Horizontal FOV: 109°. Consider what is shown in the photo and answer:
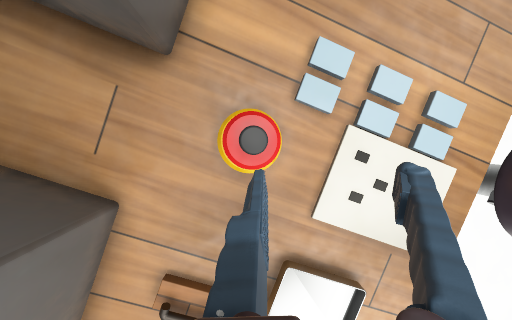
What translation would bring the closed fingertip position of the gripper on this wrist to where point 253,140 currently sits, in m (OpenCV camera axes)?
(-0.015, -0.051, 0.044)

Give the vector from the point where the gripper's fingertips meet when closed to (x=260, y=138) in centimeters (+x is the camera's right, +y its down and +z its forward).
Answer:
(-0.5, -5.4, 4.4)

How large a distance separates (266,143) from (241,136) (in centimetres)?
3.5

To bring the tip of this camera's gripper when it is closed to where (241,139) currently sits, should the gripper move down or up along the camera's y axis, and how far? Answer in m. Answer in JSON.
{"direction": "up", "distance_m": 0.052}

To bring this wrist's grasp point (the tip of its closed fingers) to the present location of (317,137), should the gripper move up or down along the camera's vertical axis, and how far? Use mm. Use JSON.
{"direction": "up", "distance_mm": 70}

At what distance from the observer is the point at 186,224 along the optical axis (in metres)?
0.360

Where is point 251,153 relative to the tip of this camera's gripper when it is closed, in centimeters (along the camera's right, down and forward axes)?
(-1.7, -3.4, 4.5)

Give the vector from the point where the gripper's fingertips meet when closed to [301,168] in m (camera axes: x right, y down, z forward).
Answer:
(0.080, -0.008, 0.168)

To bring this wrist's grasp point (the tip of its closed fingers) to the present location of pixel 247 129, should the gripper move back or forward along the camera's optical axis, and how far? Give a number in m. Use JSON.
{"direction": "forward", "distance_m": 0.042}

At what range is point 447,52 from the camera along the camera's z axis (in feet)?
1.231

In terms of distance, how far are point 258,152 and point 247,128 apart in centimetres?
3.5

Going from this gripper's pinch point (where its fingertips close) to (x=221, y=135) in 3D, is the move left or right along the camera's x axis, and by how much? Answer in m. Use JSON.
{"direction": "left", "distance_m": 0.072}

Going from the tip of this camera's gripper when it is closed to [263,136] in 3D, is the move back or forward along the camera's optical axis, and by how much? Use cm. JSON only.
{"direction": "forward", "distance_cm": 4.4}

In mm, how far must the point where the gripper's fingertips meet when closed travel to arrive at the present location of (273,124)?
112

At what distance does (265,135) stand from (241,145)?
0.114ft

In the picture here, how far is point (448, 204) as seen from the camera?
405mm

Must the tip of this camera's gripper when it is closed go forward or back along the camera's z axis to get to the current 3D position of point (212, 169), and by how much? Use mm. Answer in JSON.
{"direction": "forward", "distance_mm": 153}

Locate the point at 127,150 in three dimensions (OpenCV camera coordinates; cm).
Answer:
(-23.6, -1.7, 33.9)

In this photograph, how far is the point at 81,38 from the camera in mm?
317

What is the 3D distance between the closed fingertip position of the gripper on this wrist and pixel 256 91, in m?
0.214
